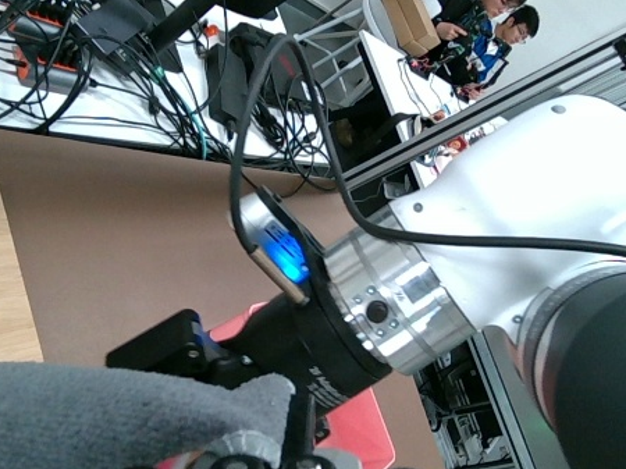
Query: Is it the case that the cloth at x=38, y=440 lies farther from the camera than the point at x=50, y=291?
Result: no
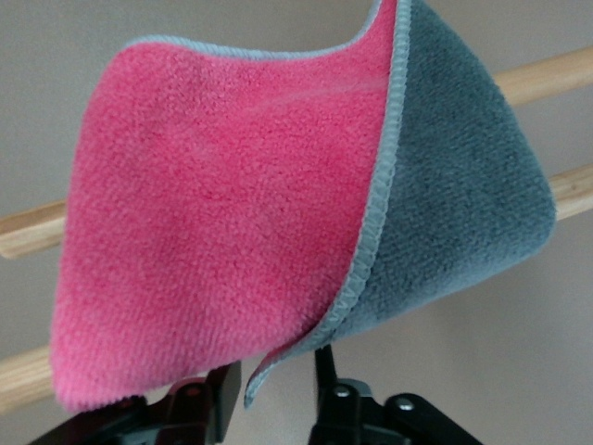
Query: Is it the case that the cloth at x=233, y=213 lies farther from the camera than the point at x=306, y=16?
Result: no
